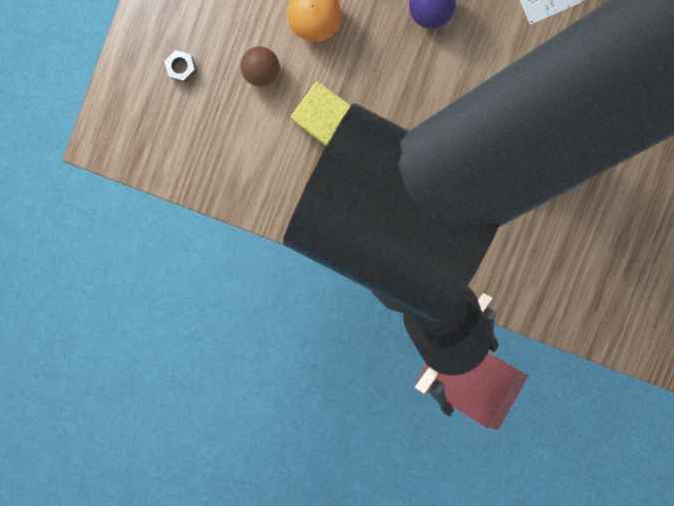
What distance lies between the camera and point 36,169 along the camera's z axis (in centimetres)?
189.7

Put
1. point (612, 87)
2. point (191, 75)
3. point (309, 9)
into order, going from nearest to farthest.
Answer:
1. point (612, 87)
2. point (309, 9)
3. point (191, 75)

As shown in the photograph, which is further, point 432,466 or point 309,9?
point 432,466

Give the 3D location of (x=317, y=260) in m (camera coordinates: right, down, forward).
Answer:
(-0.013, 0.005, 0.464)

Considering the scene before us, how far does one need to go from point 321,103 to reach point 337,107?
0.024m

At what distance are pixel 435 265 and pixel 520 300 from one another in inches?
26.67

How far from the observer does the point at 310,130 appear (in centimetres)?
102.0

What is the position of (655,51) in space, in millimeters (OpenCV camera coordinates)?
(153, -97, 340)

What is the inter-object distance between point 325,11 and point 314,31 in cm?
3.1

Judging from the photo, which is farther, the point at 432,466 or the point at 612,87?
the point at 432,466

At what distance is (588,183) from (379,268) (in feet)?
2.355

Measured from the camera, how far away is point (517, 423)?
189.3cm

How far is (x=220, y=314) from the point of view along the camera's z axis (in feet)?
6.237

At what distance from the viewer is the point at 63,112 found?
1889mm

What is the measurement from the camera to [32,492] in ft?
6.349

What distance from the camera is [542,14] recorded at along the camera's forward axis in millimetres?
1043

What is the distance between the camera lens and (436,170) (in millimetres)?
407
